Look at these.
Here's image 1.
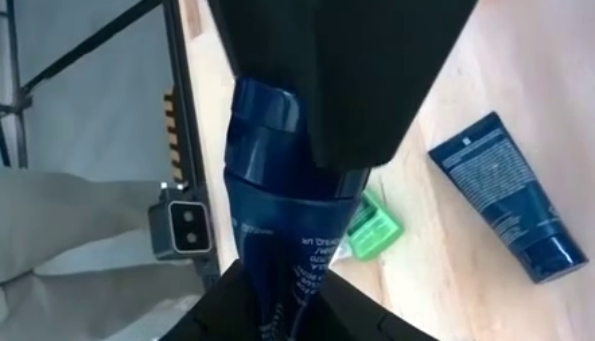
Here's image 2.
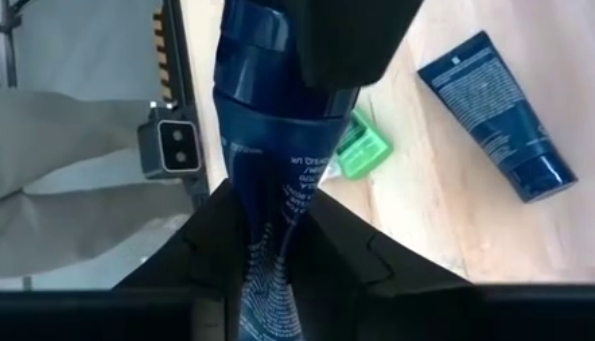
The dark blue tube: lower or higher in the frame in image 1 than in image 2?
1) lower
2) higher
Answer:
1
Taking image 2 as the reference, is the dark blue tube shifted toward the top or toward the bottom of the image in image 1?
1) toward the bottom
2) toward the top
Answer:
1
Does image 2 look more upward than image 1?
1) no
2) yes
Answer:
1
